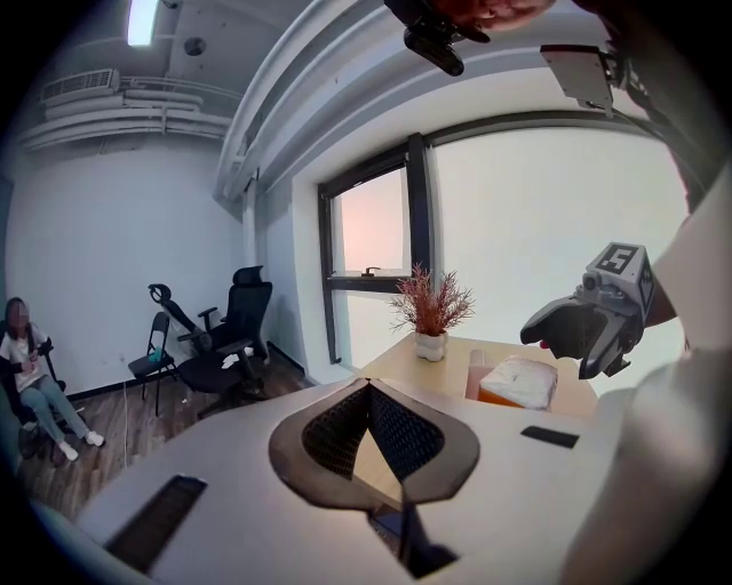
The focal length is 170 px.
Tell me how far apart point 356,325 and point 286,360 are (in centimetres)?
108.7

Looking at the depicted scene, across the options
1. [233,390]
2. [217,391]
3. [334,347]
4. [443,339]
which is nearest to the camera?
[443,339]

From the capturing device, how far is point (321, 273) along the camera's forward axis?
1.53m

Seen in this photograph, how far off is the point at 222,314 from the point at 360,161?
218.7 cm

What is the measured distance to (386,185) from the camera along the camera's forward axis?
1070 millimetres

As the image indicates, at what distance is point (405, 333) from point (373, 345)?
34.4 centimetres

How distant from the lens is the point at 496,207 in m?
0.71

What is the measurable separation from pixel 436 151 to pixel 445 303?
0.98 m

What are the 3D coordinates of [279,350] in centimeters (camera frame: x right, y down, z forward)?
(-110.2, 72.0, 201.9)

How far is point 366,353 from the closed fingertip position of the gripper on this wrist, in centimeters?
145.6

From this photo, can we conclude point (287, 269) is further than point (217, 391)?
Yes

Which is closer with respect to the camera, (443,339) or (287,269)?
(443,339)

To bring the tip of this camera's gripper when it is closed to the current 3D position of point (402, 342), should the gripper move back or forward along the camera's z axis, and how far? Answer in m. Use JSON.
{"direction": "forward", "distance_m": 0.547}

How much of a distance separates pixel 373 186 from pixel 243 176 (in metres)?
1.25

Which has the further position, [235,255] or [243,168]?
[235,255]

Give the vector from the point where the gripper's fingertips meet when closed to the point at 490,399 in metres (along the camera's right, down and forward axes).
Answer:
(0.120, 0.055, 0.029)

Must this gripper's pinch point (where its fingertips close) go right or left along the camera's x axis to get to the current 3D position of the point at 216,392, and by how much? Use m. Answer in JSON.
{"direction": "left", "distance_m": 0.873}

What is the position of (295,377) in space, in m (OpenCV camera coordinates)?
(-0.714, 0.852, 1.586)

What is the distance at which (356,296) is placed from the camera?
4.739 feet

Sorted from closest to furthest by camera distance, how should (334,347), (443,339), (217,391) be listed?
(443,339)
(217,391)
(334,347)

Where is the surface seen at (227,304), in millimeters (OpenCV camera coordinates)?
(-1689, 128, 1773)

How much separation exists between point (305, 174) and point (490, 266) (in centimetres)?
144.6

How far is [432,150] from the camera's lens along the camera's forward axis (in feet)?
2.72

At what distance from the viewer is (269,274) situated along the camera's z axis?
1818 mm

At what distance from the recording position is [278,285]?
167.9 cm

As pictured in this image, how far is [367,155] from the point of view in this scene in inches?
39.92

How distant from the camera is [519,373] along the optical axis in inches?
5.92
